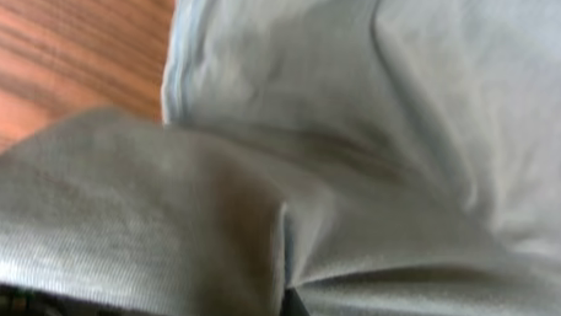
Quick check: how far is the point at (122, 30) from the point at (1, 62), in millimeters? 59 millimeters
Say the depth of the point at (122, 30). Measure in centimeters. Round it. 20 centimeters
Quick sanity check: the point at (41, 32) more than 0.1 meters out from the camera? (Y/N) Y
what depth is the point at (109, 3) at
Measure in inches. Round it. 7 inches
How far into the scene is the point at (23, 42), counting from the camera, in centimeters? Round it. 19 centimeters
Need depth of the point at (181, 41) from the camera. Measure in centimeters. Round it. 20 centimeters
